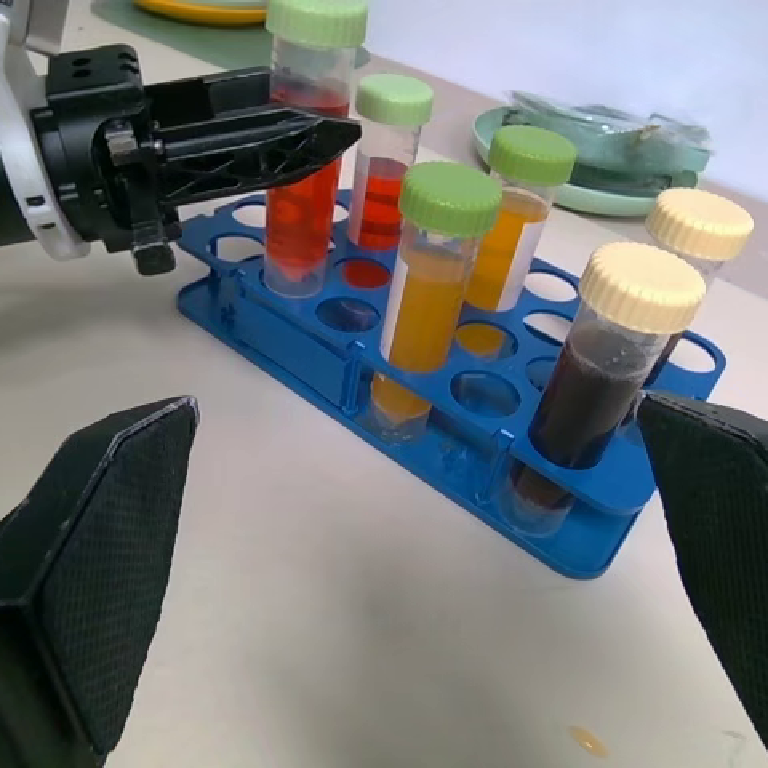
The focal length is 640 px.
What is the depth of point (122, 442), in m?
0.08
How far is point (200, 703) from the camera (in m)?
0.19
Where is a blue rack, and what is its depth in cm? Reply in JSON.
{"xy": [317, 343], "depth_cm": 28.0}
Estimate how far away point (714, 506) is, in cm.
7.9
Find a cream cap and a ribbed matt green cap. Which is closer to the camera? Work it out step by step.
Cream cap: at (634, 284), depth: about 18.1 cm
Ribbed matt green cap: at (303, 31), depth: about 21.6 cm
Depths: 18.1 < 21.6
Answer: cream cap
